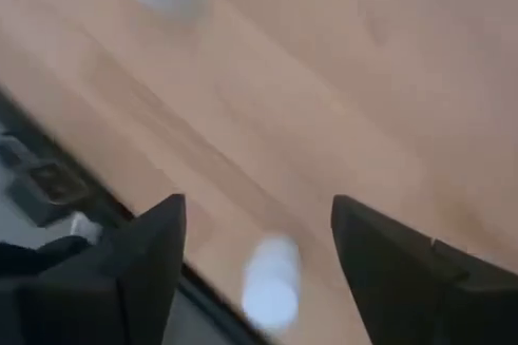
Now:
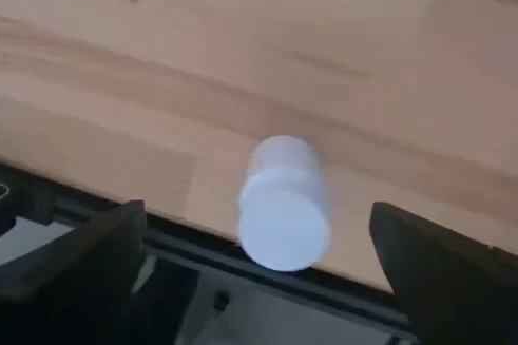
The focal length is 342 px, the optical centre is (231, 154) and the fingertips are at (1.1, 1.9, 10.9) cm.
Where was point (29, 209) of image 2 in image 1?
[89, 208]
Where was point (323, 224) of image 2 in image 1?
[294, 303]
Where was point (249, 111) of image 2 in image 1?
[266, 208]
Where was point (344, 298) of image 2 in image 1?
out of view
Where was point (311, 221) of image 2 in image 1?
[288, 299]
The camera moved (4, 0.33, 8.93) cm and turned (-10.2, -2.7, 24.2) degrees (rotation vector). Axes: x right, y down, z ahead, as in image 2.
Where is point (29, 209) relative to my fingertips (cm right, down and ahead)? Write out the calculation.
Same point in image 1: (89, 208)
Lens distortion: small
With the camera's turn undone = (89, 208) rotated by (10.2, 2.7, -24.2) degrees = (131, 196)
Shift in x = 131 - 29 = 102 px
Pixels from centre = 131 - 231 = -100 px
Depth = (focal length * move right - pixels from centre * move ahead) / shift = (342 * 4 - (-100) * 8.93) / 102 = (1368 - (-893)) / 102 = 2261 / 102 = 22.2 cm
Right of the camera ≈ -13.3 cm
Down from the camera ≈ 3.6 cm
Offset = (right, down, depth) - fingertips = (-13.3, 3.6, 22.2) - (1.1, 1.9, 10.9) = (-14.4, 1.7, 11.3) cm
Is that point where the fingertips would close? no
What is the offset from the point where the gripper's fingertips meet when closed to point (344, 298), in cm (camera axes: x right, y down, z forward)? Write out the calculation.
Same point in image 1: out of view, so can't triangulate
Depth by eye ≈ 22.5 cm
Right of the camera = (x - centre x) * depth / focal length = (344 - 231) * 22.5 / 342 = 7.4 cm
Down from the camera = (y - centre y) * depth / focal length = (298 - 154) * 22.5 / 342 = 9.5 cm
Offset = (right, down, depth) - fingertips = (7.4, 9.5, 22.5) - (1.1, 1.9, 10.9) = (6.3, 7.6, 11.6) cm
Is that point where the fingertips would close? no
